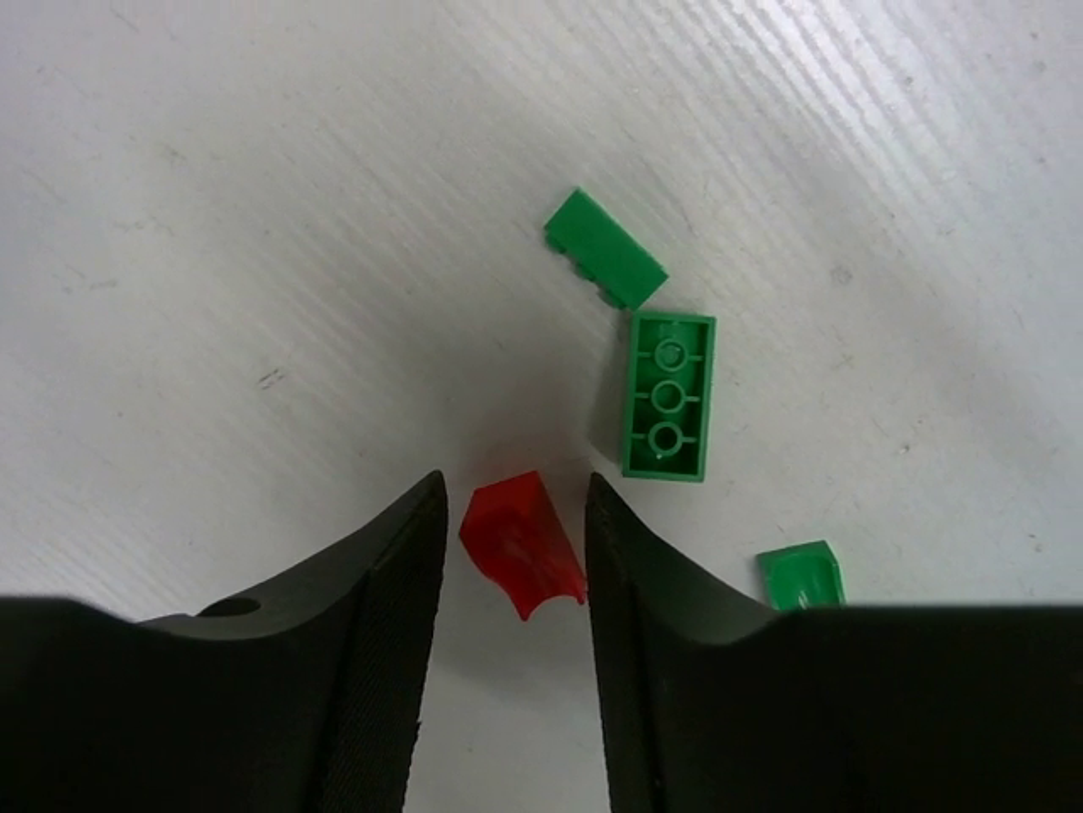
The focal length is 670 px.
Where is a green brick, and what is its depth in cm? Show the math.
Location: (670, 356)
Edge pixels: (662, 478), (675, 314)
Size in the image = √((675 - 662)² + (478 - 314)²) = 165 px
Physical size ≈ 3.2 cm
Distance = focal length × physical size / size in the image = 670 × 3.2 / 165 = 13.0 cm
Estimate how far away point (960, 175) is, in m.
0.12
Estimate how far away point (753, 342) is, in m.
0.14
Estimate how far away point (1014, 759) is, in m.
0.03
